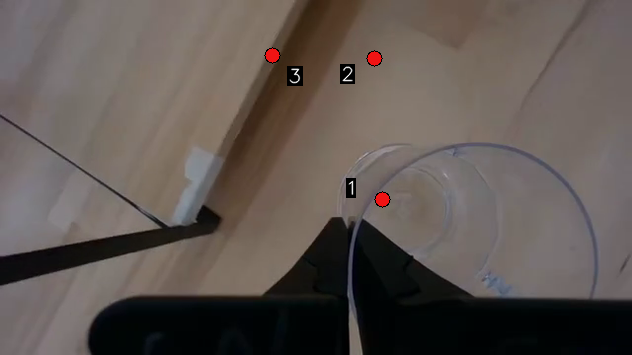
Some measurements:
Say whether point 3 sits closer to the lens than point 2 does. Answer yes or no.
Yes.
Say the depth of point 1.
The depth of point 1 is 191 mm.
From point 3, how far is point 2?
Measured in 3D, the distance from point 3 to point 2 is 73 mm.
